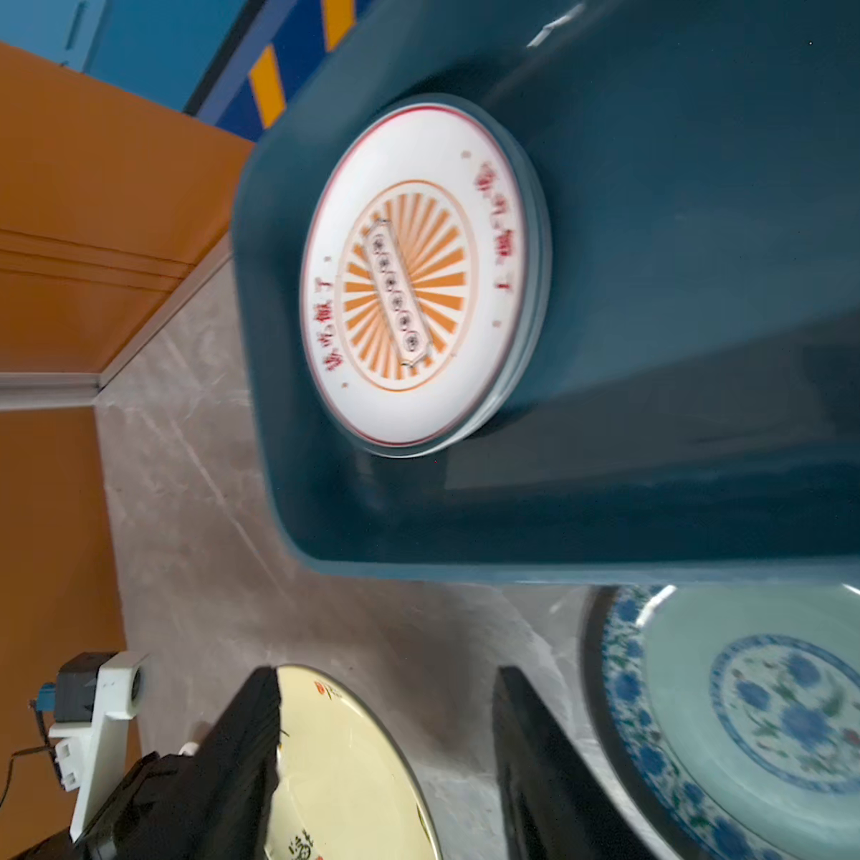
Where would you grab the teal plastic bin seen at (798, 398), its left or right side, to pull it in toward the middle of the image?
left
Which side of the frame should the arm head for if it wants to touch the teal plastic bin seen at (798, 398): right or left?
right
